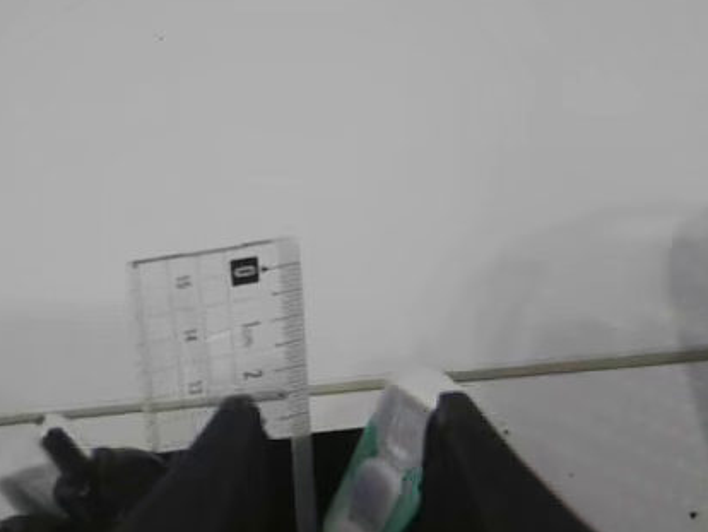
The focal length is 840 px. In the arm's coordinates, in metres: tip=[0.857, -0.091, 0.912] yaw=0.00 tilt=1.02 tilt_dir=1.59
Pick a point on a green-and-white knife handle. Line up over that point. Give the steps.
Green-and-white knife handle: pixel (370, 496)
Where the gripper would land: (340, 506)
Error right in the image ~ 0.005 m
Error up in the image ~ 0.001 m
Image right, in the arm's axes = (cos(yaw), sin(yaw)) = (cos(0.00), sin(0.00)) = (1.000, 0.000)
Image up, in the arm's axes = (-sin(yaw), cos(yaw)) = (0.000, 1.000)
Move = error right * image right + error up * image up = 0.005 * (1.000, 0.000) + 0.001 * (0.000, 1.000) = (0.005, 0.001) m
Goal = tip + move = (0.857, -0.091) + (0.005, 0.001) = (0.862, -0.090) m
Length of the move = sqrt(0.005**2 + 0.001**2) = 0.005 m
Lined up already (within 0.02 m)? 0.005 < 0.02, so yes
